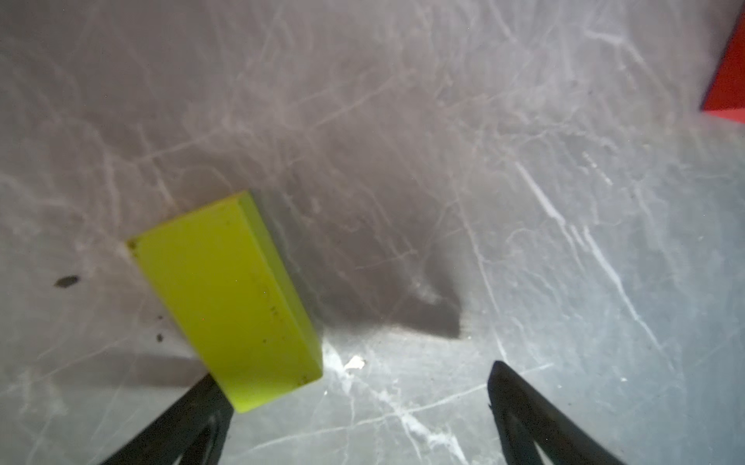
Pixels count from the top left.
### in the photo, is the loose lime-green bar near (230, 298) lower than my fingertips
no

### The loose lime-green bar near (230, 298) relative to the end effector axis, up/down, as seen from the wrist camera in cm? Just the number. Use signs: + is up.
+3.8

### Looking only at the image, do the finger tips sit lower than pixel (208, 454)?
no

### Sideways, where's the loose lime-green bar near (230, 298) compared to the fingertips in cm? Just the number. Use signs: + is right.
-3.6

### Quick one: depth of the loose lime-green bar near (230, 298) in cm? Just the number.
7.3

